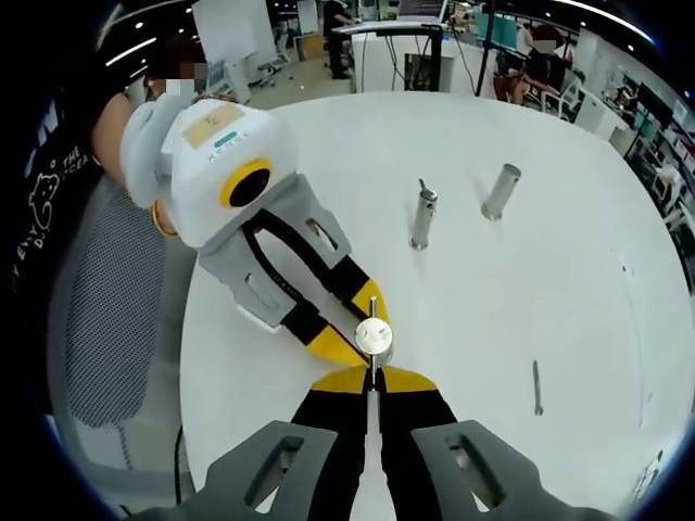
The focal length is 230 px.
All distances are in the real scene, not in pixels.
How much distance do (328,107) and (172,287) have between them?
0.411 m

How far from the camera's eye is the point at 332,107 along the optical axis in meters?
0.366

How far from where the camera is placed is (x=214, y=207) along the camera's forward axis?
78mm

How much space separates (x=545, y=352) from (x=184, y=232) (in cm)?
27.1

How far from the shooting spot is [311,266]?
15.0 centimetres

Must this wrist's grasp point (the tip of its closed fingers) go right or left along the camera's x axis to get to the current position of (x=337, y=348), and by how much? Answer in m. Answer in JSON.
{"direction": "left", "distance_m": 0.019}

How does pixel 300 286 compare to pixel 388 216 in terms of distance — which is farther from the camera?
pixel 388 216

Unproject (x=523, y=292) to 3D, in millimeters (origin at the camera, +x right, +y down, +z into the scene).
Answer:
(152, 26, 177)

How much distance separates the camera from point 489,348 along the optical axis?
15.8 centimetres

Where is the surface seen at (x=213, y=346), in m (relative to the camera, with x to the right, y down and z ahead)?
(-0.139, 0.077, 0.173)

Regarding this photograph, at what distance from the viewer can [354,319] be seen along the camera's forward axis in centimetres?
18.0

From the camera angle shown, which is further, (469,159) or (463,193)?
(469,159)

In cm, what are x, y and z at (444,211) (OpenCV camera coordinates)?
(8.6, -5.6, 22.6)

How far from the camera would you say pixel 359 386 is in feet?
0.281

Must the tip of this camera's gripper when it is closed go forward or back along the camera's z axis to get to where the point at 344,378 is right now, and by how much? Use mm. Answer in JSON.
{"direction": "back", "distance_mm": 32}

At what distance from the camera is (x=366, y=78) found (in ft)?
4.715

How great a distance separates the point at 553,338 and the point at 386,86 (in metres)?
2.030

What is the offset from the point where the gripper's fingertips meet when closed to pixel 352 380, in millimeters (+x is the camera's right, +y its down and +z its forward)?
(-8, -11, -33)

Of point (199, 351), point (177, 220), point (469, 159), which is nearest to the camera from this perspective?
point (177, 220)

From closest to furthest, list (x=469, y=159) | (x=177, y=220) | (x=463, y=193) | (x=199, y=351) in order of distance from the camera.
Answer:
(x=177, y=220) < (x=199, y=351) < (x=463, y=193) < (x=469, y=159)

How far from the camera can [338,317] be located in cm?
18.2

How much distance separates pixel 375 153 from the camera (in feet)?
0.914

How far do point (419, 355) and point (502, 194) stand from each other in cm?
16.7

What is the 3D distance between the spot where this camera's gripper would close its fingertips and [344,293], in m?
0.050

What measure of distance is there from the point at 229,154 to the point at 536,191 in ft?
1.114

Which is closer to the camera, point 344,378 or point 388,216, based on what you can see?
point 344,378

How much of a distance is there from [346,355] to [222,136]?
13.5 centimetres
